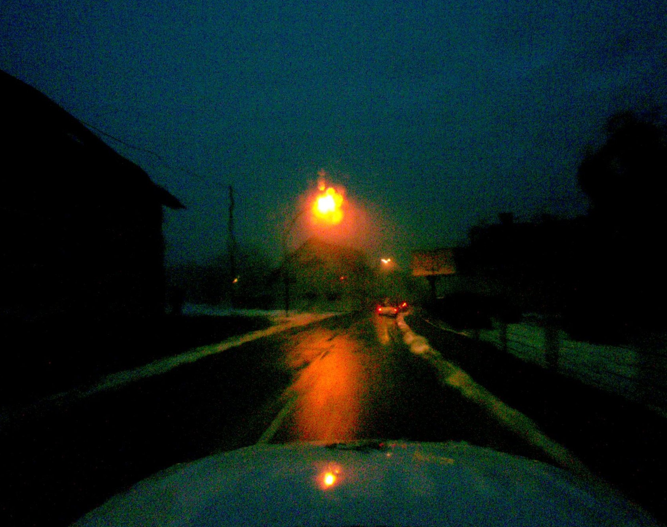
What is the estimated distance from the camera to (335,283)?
51190mm

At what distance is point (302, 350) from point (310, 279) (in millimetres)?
41349

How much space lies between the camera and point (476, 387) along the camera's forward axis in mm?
5830

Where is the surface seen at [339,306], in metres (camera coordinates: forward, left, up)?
(50.90, -0.73, -5.62)

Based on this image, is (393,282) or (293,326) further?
(393,282)

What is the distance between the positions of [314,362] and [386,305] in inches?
1084

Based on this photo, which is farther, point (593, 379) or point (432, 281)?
point (432, 281)

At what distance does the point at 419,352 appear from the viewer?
1034 cm

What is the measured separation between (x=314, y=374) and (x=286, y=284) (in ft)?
151

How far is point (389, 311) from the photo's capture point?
35.8 m

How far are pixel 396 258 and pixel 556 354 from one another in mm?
18732

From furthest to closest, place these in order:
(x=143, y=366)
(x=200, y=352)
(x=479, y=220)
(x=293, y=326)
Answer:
(x=479, y=220), (x=293, y=326), (x=200, y=352), (x=143, y=366)

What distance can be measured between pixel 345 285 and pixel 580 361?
4433 centimetres

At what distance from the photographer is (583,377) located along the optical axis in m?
6.03

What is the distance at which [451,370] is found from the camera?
23.5ft

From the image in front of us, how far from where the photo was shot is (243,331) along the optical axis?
52.4 feet

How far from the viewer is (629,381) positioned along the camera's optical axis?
17.2ft

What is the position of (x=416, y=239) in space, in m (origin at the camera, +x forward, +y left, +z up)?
(25.23, -5.43, 1.54)

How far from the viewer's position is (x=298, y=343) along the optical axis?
12.7 metres

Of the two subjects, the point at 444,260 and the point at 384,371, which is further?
the point at 444,260

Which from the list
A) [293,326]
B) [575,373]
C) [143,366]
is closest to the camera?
[575,373]

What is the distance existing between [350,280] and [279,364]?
139 feet

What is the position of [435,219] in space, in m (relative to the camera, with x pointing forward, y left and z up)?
(24.73, -6.57, 2.78)
